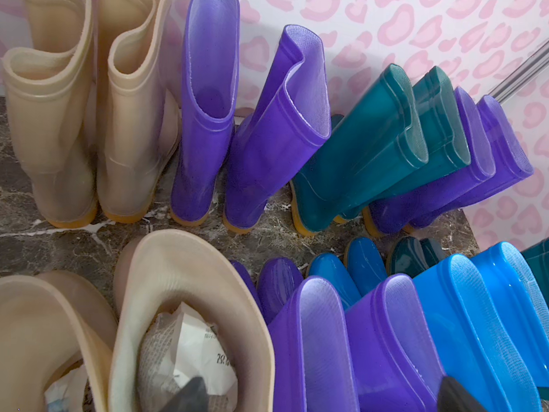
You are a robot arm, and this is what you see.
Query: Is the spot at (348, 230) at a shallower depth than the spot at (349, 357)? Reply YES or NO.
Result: NO
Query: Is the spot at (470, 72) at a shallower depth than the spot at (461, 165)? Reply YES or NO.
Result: NO
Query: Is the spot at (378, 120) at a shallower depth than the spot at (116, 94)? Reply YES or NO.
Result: NO
